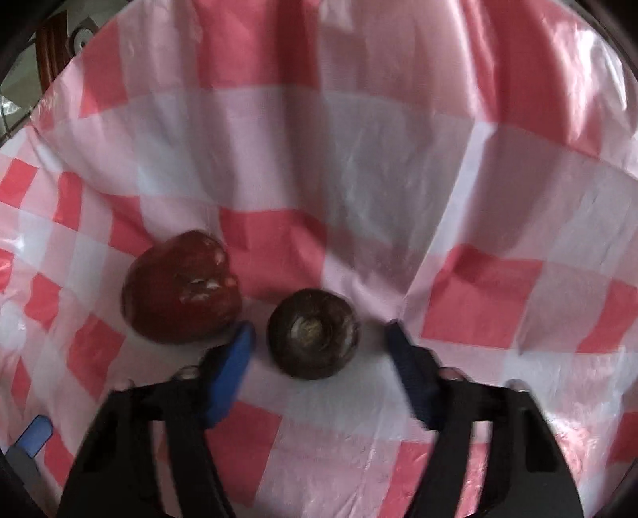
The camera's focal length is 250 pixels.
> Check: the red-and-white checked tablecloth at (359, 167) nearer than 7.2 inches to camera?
Yep
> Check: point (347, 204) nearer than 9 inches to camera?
Yep
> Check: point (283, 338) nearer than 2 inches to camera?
Nope
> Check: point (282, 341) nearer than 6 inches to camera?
Yep
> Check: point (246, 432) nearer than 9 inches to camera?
Yep
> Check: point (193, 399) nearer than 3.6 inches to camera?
Yep
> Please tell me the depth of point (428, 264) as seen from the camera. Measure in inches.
4.1 inches
